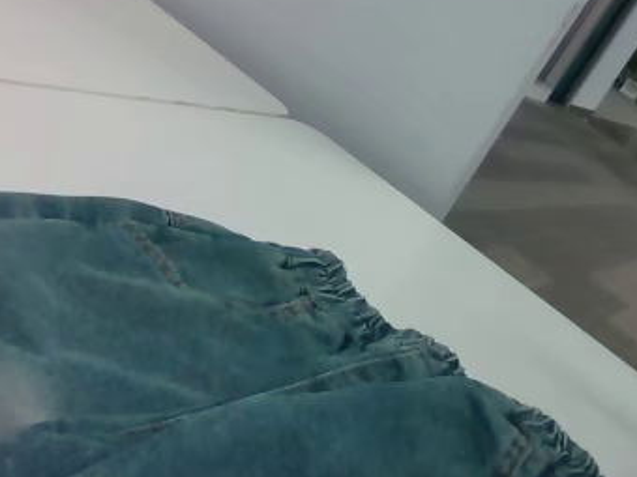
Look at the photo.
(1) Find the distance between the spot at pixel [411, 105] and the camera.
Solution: About 980 mm
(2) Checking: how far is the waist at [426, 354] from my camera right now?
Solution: About 543 mm
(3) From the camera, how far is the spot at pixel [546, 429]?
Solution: About 501 mm
